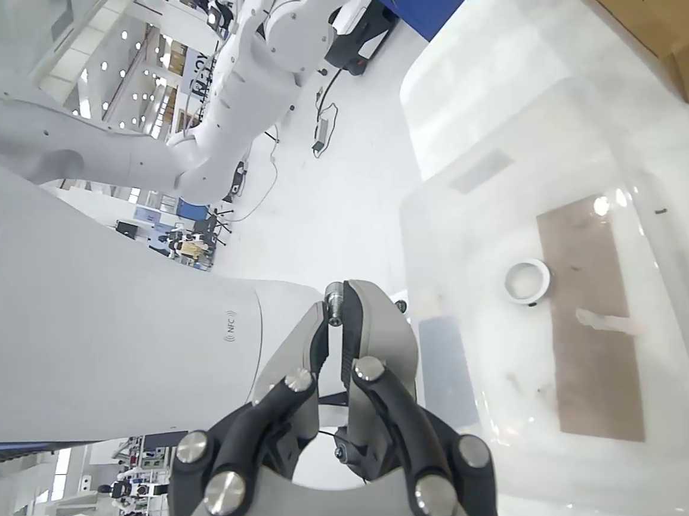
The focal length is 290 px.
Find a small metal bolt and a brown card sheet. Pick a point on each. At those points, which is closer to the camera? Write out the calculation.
Small metal bolt: pixel (333, 295), depth ≈ 12.8 cm
Brown card sheet: pixel (589, 370), depth ≈ 24.1 cm
Depths: 12.8 < 24.1
Answer: small metal bolt
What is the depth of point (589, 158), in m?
0.266
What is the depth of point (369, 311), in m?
0.108
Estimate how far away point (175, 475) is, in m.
0.066
